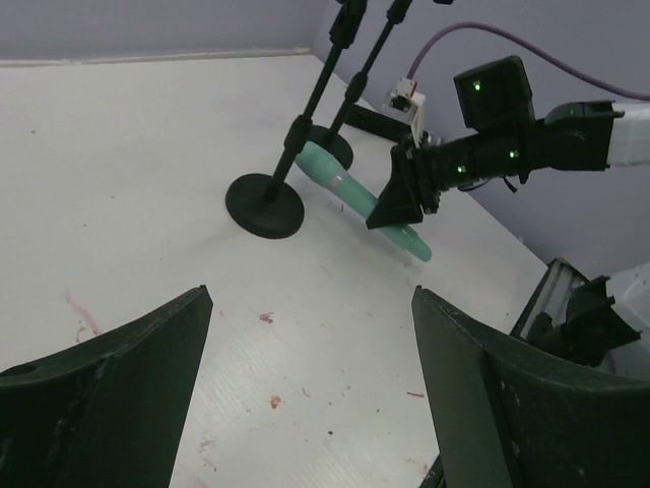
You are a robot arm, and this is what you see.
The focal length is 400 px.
is the surface at (298, 460) more distant from the lens than the surface at (512, 248)
(Y/N)
N.

Verify: the surface at (64, 199) has smaller depth from the camera than the surface at (434, 101). (Y/N)
Y.

How far does the surface at (434, 101) sit from the surface at (64, 199)? Report lengths in cm. Answer in a sentence.
My estimate is 71.0 centimetres.

Looking at this photo, what's the depth of the surface at (72, 206)? Report lengths in cm. Tell me briefly.
42.7 centimetres from the camera.

Straight-line distance, the surface at (448, 230) to the surface at (72, 206)? Report lengths in cm. Answer in a sentence.
My estimate is 56.9 centimetres.

How far would I have to move to get from the surface at (298, 460) to the surface at (525, 248) in a straight line? Report lengths in cm. Tell me briefly.
Roughly 63.0 centimetres.

Depth reading at the surface at (448, 230)? Report lengths in cm. Tell me briefly.
About 71.1 centimetres.

